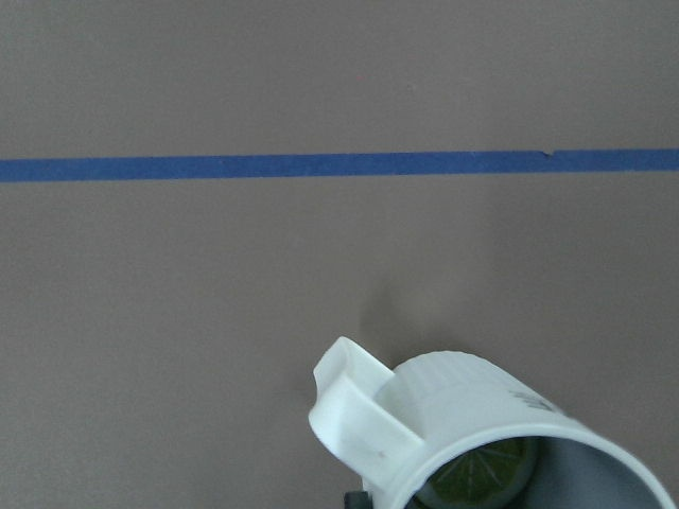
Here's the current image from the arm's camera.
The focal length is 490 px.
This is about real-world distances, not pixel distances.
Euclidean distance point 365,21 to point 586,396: 19.8 centimeters
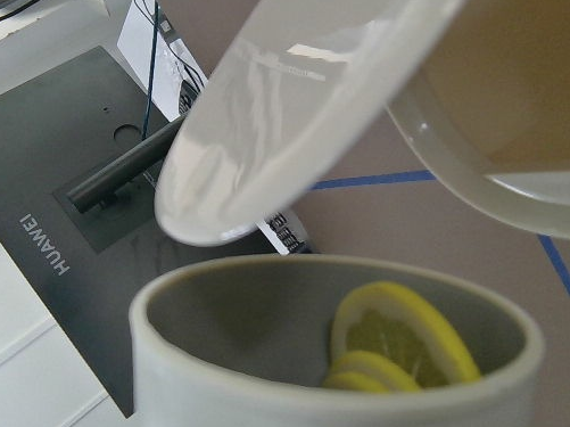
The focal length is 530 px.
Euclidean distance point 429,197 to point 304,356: 34.2 centimeters
